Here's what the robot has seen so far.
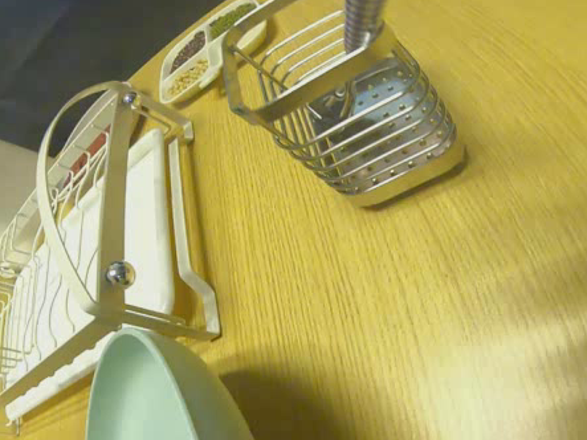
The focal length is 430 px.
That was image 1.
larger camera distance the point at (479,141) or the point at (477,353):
point at (479,141)
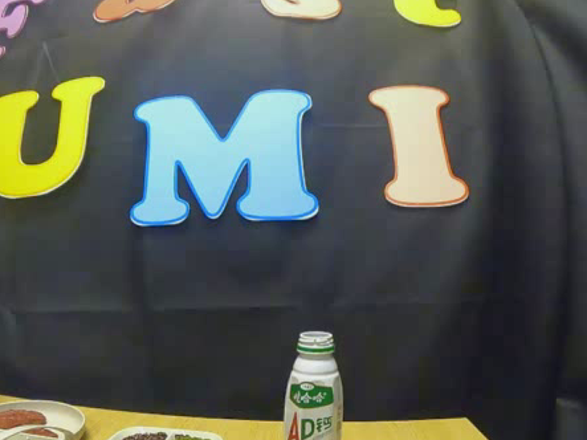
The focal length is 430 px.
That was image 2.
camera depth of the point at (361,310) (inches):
29.8
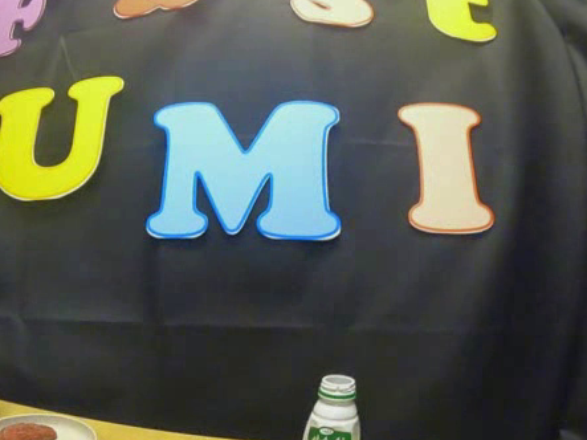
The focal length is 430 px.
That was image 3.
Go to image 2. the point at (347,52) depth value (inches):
34.3
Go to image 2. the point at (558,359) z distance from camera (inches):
27.1
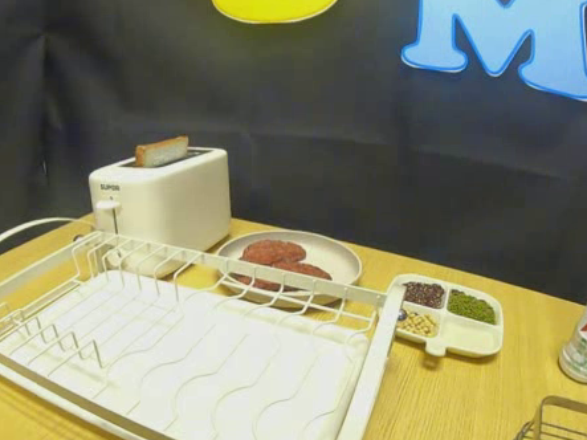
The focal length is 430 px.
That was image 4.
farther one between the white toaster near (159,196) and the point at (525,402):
white toaster near (159,196)
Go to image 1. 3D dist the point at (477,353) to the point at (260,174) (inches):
8.2
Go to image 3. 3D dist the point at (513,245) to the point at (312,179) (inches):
15.9
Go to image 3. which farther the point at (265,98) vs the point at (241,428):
point at (265,98)
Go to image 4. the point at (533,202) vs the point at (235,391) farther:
point at (533,202)
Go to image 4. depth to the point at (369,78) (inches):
29.3
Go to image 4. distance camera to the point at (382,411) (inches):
13.8
